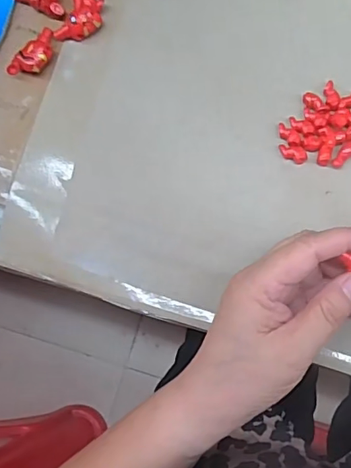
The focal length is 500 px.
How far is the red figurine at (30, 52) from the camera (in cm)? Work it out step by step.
Edge pixels: (52, 31), (9, 74)
Actual size ≈ 4.0 cm
Size in the image = √((52 − 9)² + (74 − 31)²) = 61 px
Depth = focal length × actual size / size in the image = 500 × 4.0 / 61 = 32.8 cm
